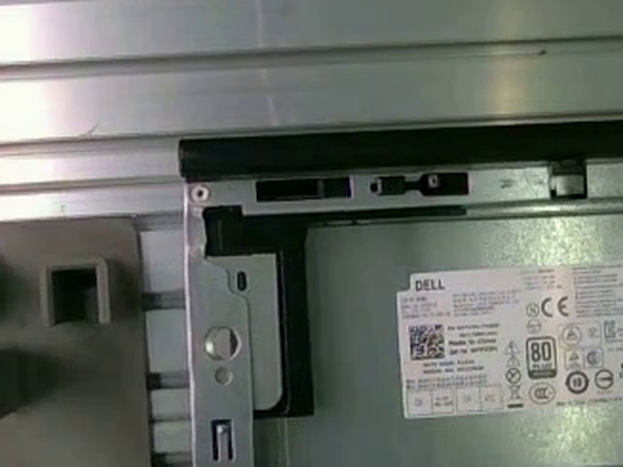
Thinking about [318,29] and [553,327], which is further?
[318,29]

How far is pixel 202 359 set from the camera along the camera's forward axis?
20.3 cm

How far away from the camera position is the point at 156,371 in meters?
0.368

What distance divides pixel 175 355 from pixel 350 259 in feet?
0.576

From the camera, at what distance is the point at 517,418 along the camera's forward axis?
226 mm

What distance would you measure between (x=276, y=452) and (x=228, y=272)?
0.055 m

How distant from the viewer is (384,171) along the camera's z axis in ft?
0.705

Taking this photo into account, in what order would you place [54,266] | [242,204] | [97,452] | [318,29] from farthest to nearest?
[318,29] > [97,452] > [54,266] > [242,204]

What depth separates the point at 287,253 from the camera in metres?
0.209

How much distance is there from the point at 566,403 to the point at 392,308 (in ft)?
0.194

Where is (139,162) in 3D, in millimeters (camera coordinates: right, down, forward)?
(-86, -36, 372)

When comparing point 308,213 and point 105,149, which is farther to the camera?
point 105,149

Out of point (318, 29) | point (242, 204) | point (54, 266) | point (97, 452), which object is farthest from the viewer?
point (318, 29)

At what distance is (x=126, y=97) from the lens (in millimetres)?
372

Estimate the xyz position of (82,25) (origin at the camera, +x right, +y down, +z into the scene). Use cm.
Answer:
(-11.6, -10.5, 37.1)

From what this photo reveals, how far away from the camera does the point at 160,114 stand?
0.374 m

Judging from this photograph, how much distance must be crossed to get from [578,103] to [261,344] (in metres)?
0.263

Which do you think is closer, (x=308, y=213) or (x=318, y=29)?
(x=308, y=213)

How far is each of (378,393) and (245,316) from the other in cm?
4.7

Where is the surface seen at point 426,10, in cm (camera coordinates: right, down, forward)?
(5.8, -11.4, 39.3)

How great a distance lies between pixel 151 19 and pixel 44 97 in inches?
2.62

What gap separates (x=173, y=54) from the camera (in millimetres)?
376

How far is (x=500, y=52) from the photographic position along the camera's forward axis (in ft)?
1.301
